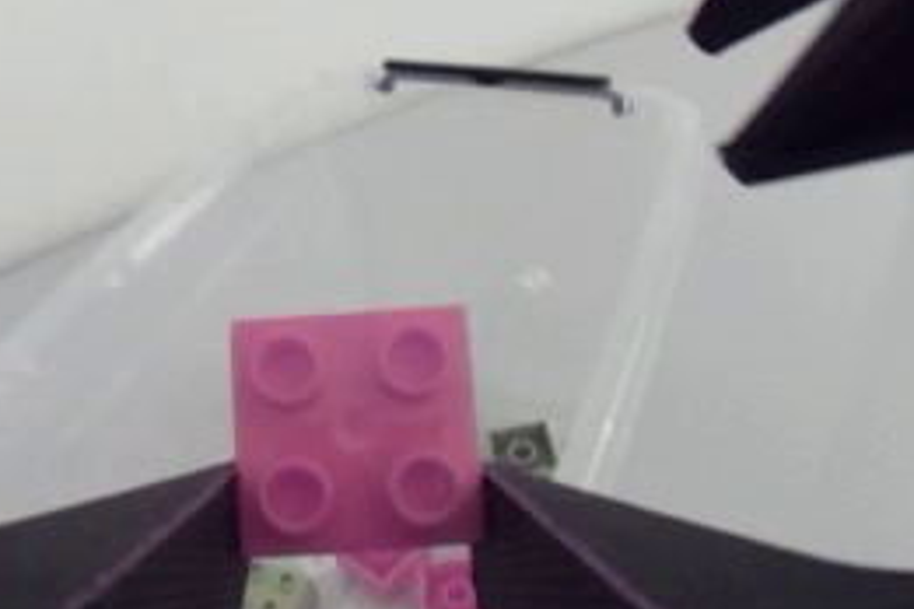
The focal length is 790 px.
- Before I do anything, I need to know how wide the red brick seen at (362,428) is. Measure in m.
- Approx. 0.032 m
